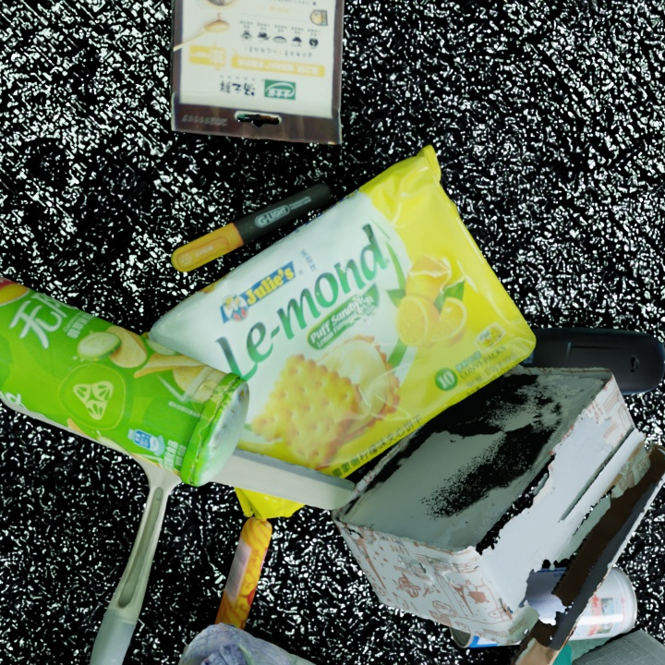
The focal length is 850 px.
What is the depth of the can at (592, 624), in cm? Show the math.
Opposite edges: (449, 630), (637, 617)
Actual size ~ 14.2 cm
Size in pixels = sqrt((637 - 449)**2 + (630 - 617)**2) = 188 px
Depth = focal length * actual size / size in pixels = 850 * 14.2 / 188 = 64.2 cm
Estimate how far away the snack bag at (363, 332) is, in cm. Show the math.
Opposite edges: (150, 340), (436, 156)
Actual size ~ 23.2 cm
Size in pixels = sqrt((436 - 150)**2 + (340 - 156)**2) = 340 px
Depth = focal length * actual size / size in pixels = 850 * 23.2 / 340 = 58.0 cm
